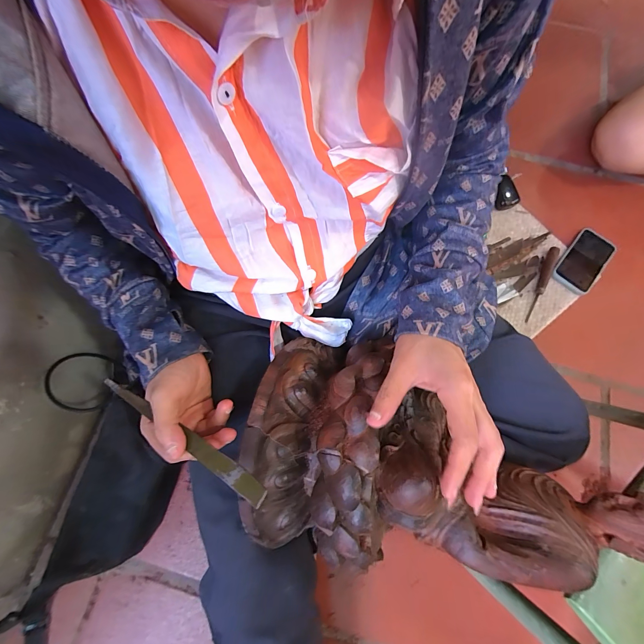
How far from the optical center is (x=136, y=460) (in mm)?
483

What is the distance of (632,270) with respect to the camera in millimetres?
653

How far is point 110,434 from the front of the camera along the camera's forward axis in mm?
494

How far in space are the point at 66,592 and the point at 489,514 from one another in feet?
2.032

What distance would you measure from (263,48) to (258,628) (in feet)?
1.574

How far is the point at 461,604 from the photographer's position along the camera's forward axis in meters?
0.470

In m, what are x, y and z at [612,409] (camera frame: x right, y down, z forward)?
(0.446, 0.134, 0.471)

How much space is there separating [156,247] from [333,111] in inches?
6.69

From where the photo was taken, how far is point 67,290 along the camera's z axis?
46.6 cm

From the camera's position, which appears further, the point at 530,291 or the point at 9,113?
the point at 530,291

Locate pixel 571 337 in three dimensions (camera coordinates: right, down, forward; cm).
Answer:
(51.4, 3.3, 63.2)

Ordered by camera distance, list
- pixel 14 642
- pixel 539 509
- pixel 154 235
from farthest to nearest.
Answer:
pixel 14 642
pixel 539 509
pixel 154 235

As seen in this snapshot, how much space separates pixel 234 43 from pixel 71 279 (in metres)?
0.297

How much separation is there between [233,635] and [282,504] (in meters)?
0.159

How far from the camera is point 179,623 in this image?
47.0cm

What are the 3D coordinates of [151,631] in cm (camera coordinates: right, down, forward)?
(-25.9, 47.0, 46.7)

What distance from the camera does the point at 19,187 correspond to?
0.246 m

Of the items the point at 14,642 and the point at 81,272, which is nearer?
the point at 81,272

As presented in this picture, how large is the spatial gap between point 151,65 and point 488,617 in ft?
2.420

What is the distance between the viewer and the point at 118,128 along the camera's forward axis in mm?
170

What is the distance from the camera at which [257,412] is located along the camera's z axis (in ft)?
0.956

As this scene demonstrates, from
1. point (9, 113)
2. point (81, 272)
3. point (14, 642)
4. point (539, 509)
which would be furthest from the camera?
point (14, 642)
